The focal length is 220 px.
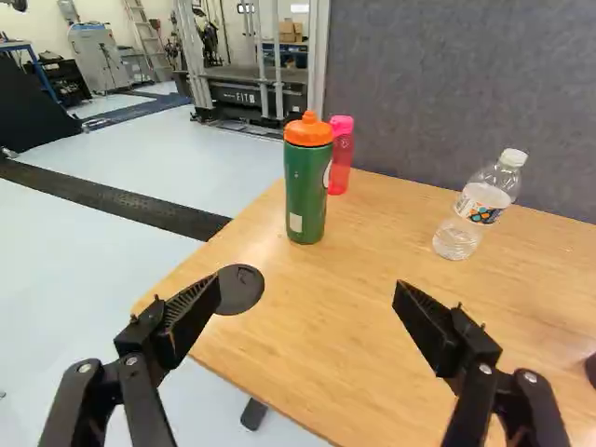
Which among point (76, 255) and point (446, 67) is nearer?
point (446, 67)

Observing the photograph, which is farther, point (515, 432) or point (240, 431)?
point (240, 431)

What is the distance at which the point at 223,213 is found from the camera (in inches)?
64.18

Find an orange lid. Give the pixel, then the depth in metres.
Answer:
(308,132), 0.295 metres

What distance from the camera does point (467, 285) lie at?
364 millimetres

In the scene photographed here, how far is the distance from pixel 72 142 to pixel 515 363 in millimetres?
4115

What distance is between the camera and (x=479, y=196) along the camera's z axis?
12.62 inches

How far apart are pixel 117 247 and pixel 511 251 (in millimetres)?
1838

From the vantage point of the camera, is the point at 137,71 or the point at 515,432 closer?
the point at 515,432

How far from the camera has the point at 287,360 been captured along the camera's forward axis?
0.894 feet

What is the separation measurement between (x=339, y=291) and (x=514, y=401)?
0.848 feet

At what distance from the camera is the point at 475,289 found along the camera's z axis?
1.177ft

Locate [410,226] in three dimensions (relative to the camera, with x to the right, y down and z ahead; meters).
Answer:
(0.222, -0.011, 0.474)

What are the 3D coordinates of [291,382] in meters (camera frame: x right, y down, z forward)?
(-0.017, 0.175, 0.255)

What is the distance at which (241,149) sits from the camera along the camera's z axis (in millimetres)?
2499

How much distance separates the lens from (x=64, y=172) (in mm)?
2059

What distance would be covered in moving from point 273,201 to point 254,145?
2.317 metres

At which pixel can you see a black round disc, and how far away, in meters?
(240, 290), 0.345 meters

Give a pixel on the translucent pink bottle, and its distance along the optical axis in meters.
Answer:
(341, 163), 0.506 meters

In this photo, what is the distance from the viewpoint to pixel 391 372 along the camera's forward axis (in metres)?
0.268
